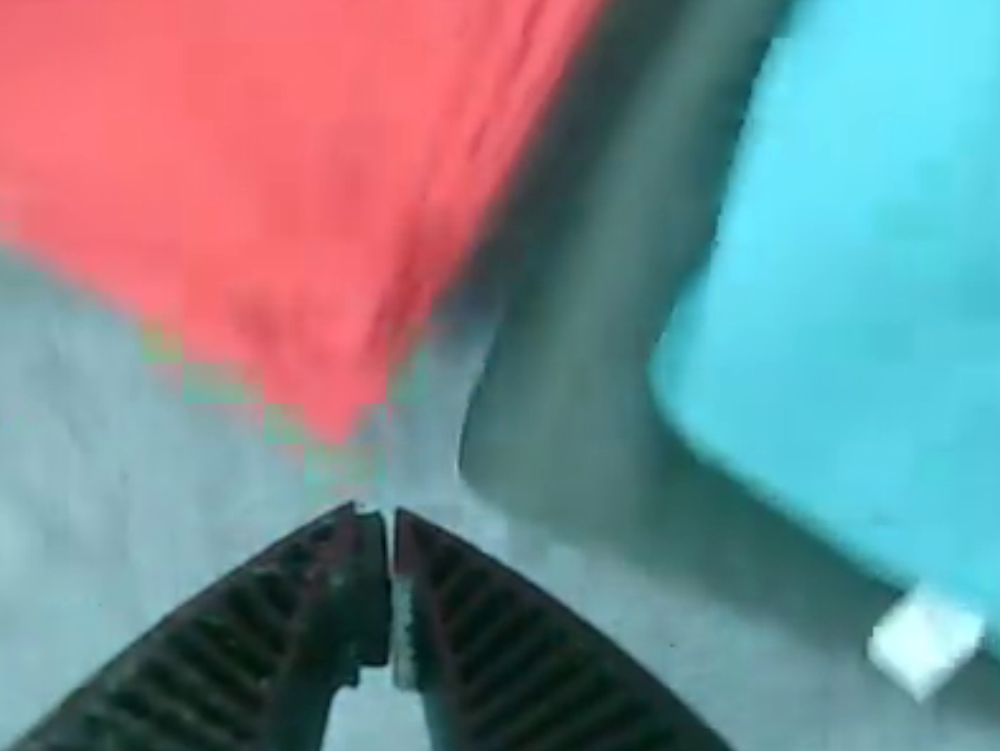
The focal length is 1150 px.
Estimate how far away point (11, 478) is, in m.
0.228
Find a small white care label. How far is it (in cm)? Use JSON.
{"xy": [927, 638], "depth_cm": 22.1}
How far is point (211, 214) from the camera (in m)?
0.213
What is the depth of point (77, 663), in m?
0.243
